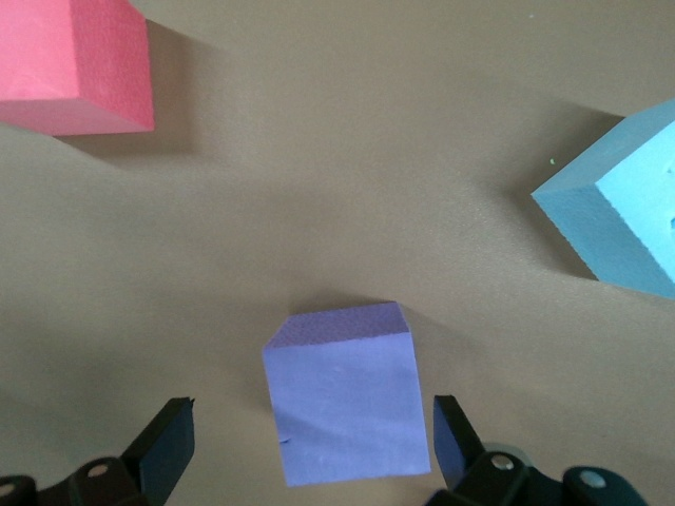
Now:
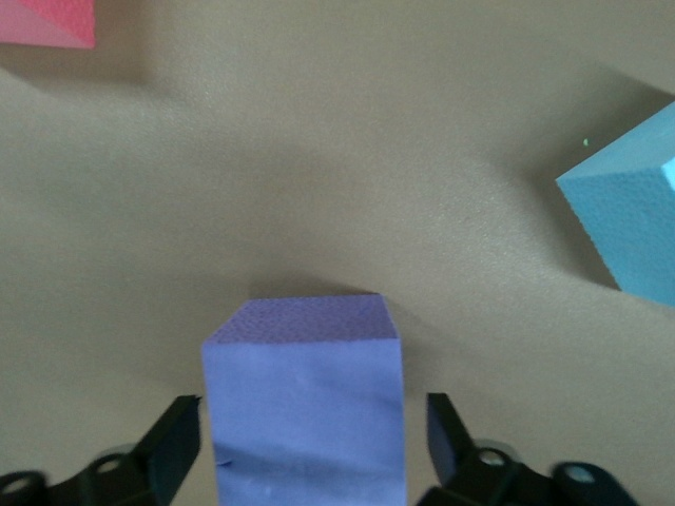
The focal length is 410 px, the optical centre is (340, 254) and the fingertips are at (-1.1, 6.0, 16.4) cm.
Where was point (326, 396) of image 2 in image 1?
[359, 381]
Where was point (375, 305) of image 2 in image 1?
[392, 310]
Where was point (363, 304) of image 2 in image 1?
[382, 310]
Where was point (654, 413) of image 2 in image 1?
[642, 383]
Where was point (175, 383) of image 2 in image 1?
[246, 383]
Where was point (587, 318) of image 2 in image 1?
[573, 306]
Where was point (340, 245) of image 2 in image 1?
[359, 264]
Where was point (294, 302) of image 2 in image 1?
[327, 314]
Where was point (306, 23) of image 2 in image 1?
[315, 93]
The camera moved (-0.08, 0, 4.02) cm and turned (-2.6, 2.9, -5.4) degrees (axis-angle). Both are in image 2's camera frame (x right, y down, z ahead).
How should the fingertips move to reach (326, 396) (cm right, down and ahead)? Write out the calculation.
Match in image 1: (359, 381)
Lens distortion: small
With the camera's turn undone = (359, 381) rotated by (2.6, -2.9, 5.4) degrees = (327, 361)
Disparity in y = 361 - 396 = -35 px
Pixels from centre = 361 - 254 = 107 px
Depth = (focal length * move down - pixels from centre * move ahead) / disparity = (410 * 0 - 107 * 4.02) / (-35) = (0 - 430.14) / (-35) = -430.14 / (-35) = 12.3 cm
Right of the camera = (x - centre x) * depth / focal length = (326 - 340) * 12.3 / 410 = -0.4 cm
Down from the camera = (y - centre y) * depth / focal length = (396 - 254) * 12.3 / 410 = 4.3 cm
From the fingertips = (right, down, depth) - fingertips = (-0.4, 4.3, 12.3) - (-1.1, 6.0, 16.4) = (0.7, -1.7, -4.1) cm
Between the fingers? no
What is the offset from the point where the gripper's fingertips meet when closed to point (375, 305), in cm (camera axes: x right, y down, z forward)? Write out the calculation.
Match in image 1: (392, 310)
Lens distortion: small
With the camera's turn undone = (392, 310) rotated by (2.6, -2.9, 5.4) degrees = (366, 295)
Disparity in y = 295 - 305 = -10 px
Pixels from centre = 295 - 254 = 41 px
Depth = (focal length * move down - pixels from centre * move ahead) / disparity = (410 * 0 - 41 * 4.02) / (-10) = (0 - 164.82) / (-10) = -164.82 / (-10) = 16.5 cm
Right of the camera = (x - centre x) * depth / focal length = (375 - 340) * 16.5 / 410 = 1.4 cm
Down from the camera = (y - centre y) * depth / focal length = (305 - 254) * 16.5 / 410 = 2.1 cm
From the fingertips = (right, down, depth) - fingertips = (1.4, 2.1, 16.5) - (-1.1, 6.0, 16.4) = (2.5, -3.9, 0.1) cm
Between the fingers? no
